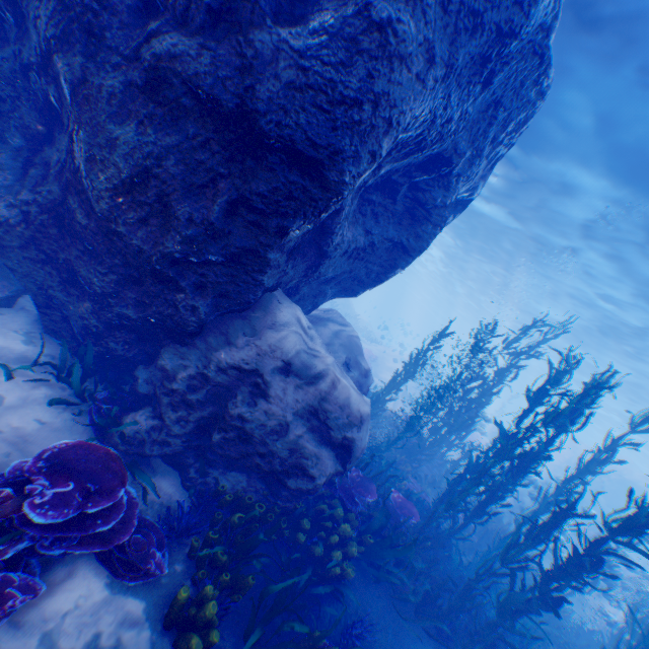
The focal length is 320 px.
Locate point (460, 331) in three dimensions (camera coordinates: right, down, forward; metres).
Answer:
(29.40, 1.42, 69.94)

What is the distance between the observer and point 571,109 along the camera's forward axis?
9.98 metres

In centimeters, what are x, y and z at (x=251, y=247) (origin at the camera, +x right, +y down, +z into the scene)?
(-98, -104, 441)

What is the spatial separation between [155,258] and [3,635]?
388cm

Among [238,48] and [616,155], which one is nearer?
[238,48]

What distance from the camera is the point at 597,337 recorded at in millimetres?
21875

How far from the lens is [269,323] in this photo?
17.5 feet

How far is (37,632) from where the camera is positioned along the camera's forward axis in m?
2.98

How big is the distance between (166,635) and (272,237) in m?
4.82

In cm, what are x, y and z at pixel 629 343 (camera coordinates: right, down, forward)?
(1816, 112, 1934)

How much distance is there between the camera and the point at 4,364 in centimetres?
448

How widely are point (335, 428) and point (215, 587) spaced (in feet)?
8.55

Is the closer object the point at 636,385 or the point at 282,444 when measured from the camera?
the point at 282,444

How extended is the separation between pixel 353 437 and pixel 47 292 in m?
5.54

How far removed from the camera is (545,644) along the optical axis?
28.0 feet

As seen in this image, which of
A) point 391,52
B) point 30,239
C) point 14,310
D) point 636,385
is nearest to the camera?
point 391,52

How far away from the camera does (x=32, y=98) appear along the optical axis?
4.59 meters

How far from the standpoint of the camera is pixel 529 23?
463 cm

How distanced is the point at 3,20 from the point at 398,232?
6.73 metres

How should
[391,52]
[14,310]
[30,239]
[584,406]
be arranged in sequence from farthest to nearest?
[584,406]
[14,310]
[30,239]
[391,52]

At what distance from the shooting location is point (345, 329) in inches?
346

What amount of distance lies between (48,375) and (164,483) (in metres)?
2.51

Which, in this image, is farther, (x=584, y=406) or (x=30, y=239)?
(x=584, y=406)
